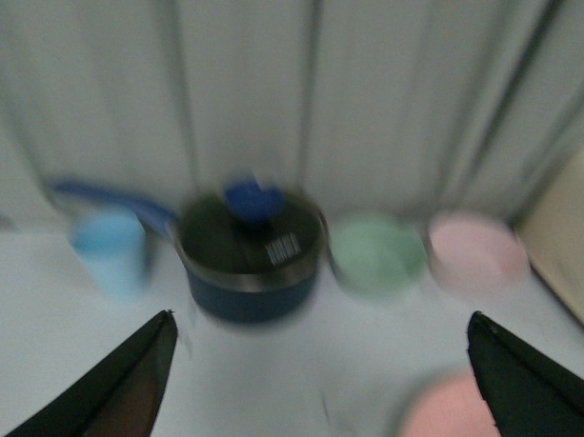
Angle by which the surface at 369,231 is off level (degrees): 64°
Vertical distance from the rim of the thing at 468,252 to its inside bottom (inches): 1.4 inches
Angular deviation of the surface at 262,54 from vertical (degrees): 6°
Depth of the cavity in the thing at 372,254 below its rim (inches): 1.5 inches
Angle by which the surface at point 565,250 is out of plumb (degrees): 1°
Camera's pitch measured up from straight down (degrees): 52°
